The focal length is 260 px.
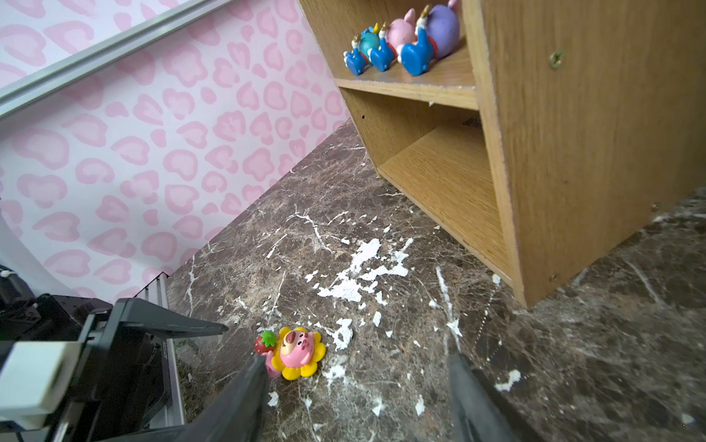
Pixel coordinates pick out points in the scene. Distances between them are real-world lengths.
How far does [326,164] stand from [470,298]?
1.622 ft

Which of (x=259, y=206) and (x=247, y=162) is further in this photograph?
(x=247, y=162)

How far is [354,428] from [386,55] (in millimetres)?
303

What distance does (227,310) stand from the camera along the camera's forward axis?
41.2 cm

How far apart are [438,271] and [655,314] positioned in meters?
0.153

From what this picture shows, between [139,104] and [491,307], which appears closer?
[491,307]

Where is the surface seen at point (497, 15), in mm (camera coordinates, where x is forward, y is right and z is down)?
(103, 58, -77)

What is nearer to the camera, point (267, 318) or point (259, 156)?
point (267, 318)

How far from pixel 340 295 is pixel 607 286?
246 mm

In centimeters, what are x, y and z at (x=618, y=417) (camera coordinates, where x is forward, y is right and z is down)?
(14.6, 15.4, 10.6)

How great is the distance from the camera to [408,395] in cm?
20.6

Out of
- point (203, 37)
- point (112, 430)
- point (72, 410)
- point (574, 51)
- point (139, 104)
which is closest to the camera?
point (574, 51)

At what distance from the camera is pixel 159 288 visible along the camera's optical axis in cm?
59.6

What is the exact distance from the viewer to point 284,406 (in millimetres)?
251

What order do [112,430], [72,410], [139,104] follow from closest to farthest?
[72,410] → [112,430] → [139,104]

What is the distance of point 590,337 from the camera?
0.177 m

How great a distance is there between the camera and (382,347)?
9.64 inches

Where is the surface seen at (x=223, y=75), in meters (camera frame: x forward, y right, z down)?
(0.661, -0.328, -0.344)

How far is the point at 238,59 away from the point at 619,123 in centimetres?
77.0

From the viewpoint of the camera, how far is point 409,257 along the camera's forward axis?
30.7 cm

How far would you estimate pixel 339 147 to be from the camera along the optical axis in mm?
695

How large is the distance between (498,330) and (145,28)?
77.7cm

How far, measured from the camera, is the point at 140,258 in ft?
2.066
